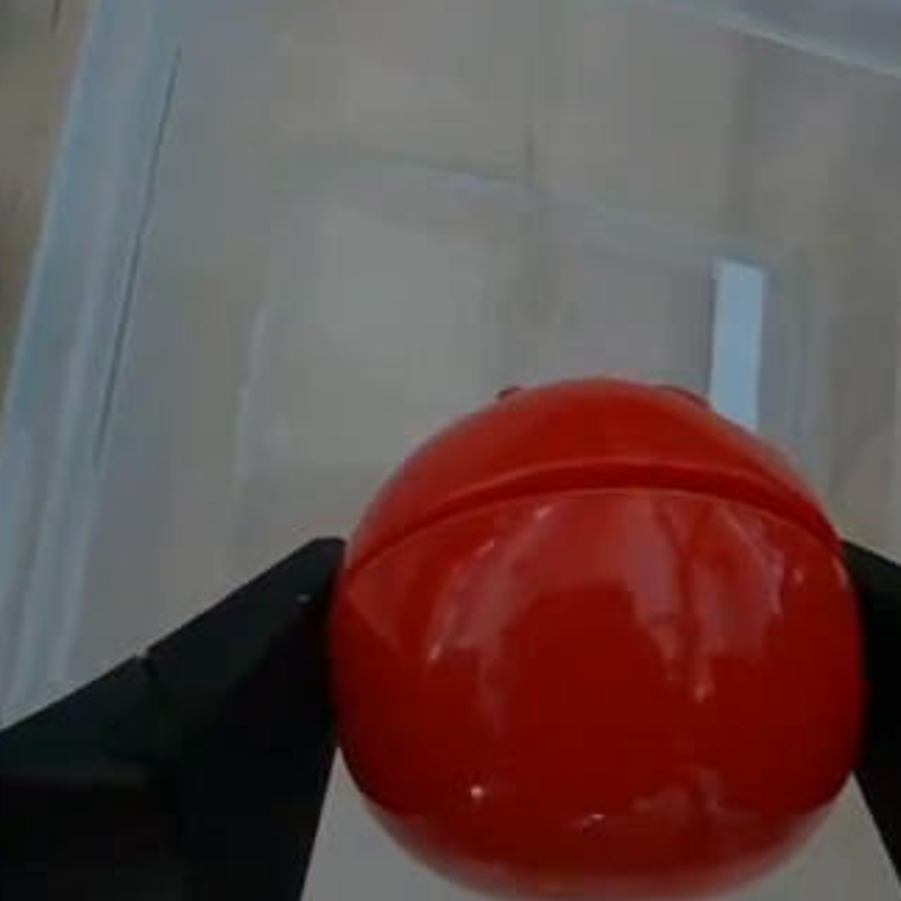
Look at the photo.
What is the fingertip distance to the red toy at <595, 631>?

28mm, roughly.

